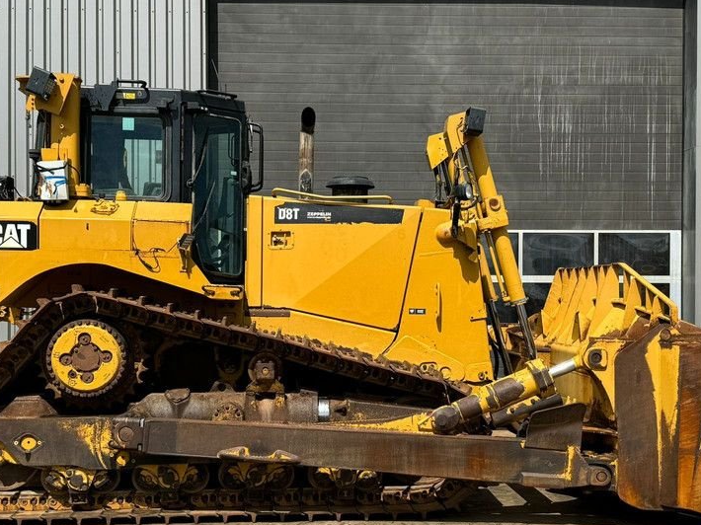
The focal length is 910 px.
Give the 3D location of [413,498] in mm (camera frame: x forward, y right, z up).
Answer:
(6893, 478, -1802)

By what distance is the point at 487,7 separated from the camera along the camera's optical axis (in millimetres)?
12074

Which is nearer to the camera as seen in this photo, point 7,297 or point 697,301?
point 7,297

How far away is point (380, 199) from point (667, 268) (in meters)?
5.72

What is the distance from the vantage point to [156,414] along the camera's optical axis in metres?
6.71

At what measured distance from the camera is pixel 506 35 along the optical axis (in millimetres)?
12072

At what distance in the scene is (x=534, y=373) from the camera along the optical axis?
6.66 metres

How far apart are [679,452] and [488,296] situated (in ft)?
6.48

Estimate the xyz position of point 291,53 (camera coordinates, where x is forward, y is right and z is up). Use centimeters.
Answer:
(1189, -75, 267)

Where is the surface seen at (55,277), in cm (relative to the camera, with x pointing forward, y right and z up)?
(680, -219, -11)

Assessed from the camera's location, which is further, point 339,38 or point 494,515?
point 339,38

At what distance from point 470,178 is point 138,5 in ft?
19.3

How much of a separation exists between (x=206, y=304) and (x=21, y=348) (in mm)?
1387

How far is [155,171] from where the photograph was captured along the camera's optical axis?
7.22 meters

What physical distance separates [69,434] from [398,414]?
7.92ft

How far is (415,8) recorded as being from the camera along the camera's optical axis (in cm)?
1203

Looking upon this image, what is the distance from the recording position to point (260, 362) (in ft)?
22.3

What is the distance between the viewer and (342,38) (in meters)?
11.9

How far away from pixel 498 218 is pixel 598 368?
4.65ft

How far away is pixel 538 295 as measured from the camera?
11837 millimetres

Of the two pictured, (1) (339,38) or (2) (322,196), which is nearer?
(2) (322,196)
